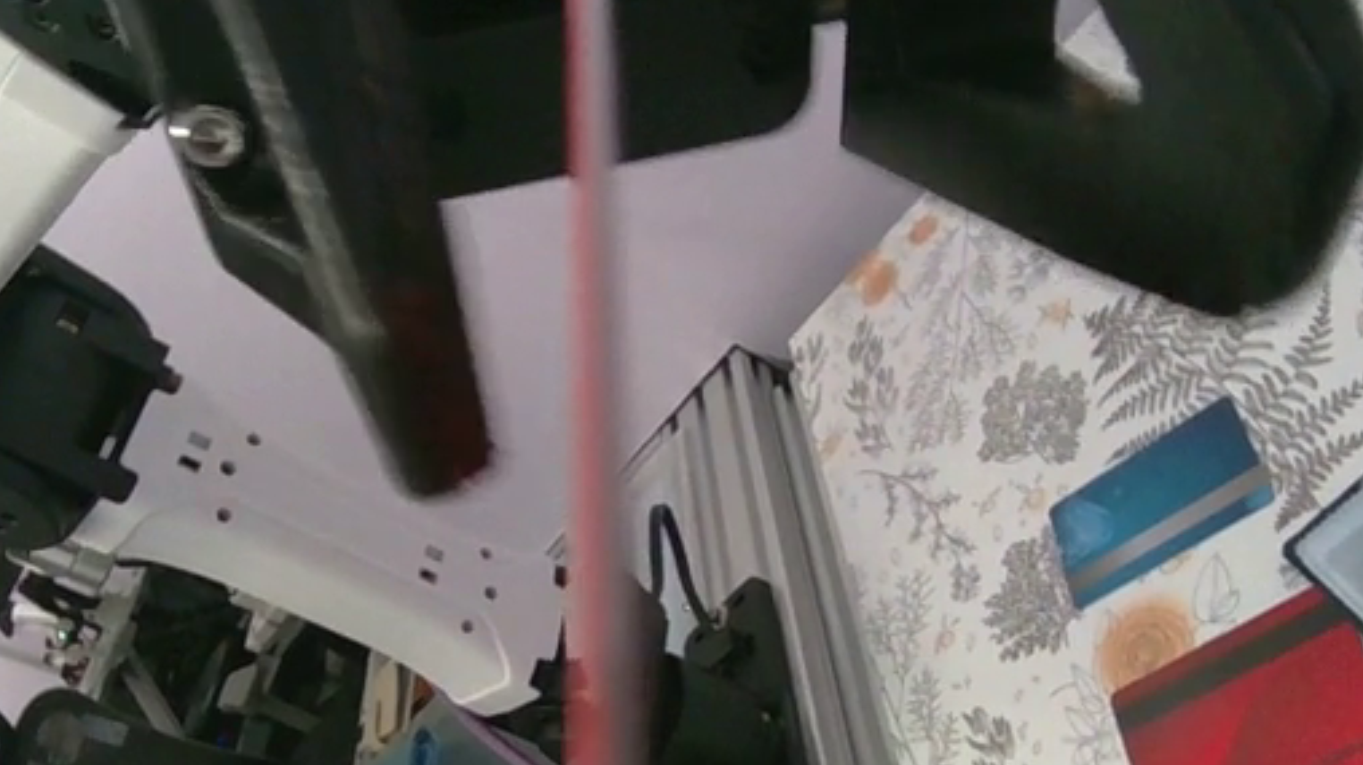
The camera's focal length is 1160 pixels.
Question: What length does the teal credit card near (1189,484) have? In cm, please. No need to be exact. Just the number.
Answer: 8

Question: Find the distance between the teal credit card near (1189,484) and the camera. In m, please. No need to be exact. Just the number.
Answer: 0.43

